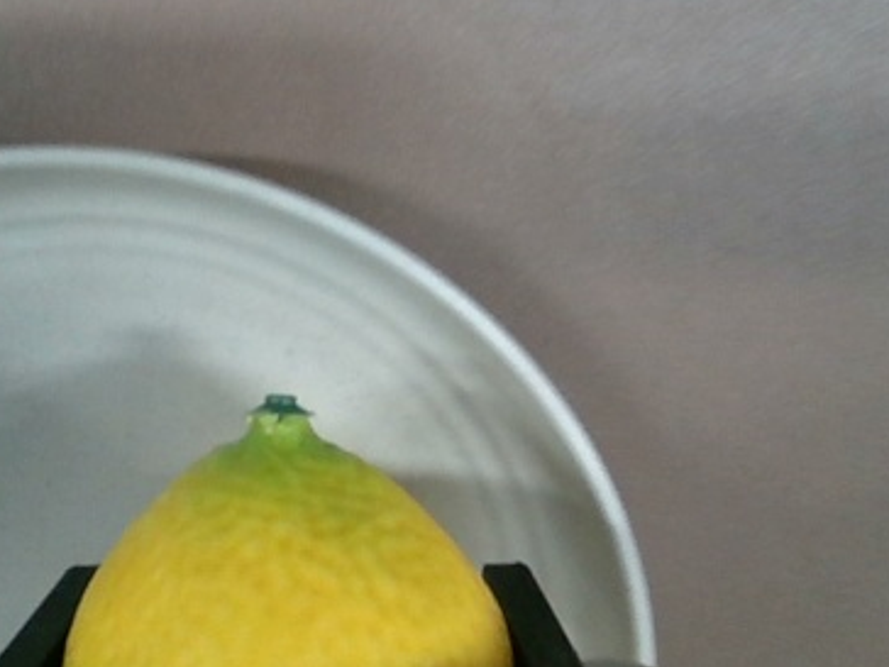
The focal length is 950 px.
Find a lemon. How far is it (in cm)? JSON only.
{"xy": [289, 660], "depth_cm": 10.5}
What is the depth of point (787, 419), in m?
0.168
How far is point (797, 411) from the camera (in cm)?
16.8
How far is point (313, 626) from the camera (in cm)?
10.8
